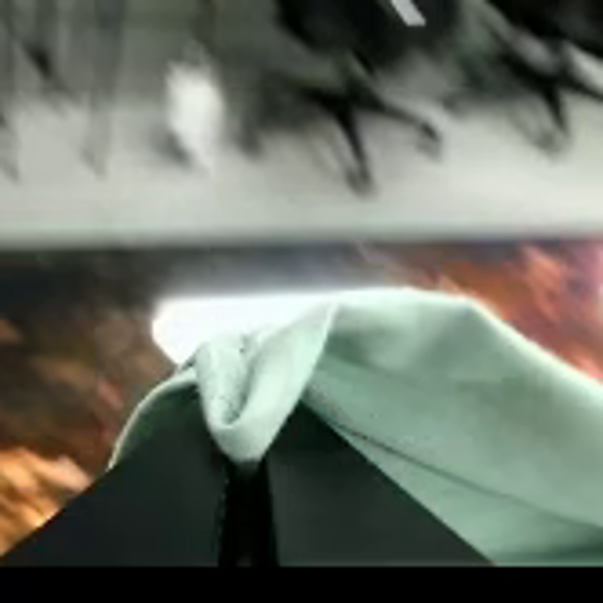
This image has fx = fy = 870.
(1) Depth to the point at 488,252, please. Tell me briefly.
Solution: It's 44.9 inches away.
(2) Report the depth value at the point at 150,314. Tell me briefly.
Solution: The depth is 38.3 inches.
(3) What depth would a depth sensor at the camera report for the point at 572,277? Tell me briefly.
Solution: Its depth is about 44.2 inches.
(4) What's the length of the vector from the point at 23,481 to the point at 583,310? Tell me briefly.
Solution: I'd say 26.7 inches.
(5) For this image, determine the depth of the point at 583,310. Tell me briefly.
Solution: Its depth is about 42.4 inches.
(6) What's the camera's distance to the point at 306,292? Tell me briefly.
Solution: 40.7 inches or so.
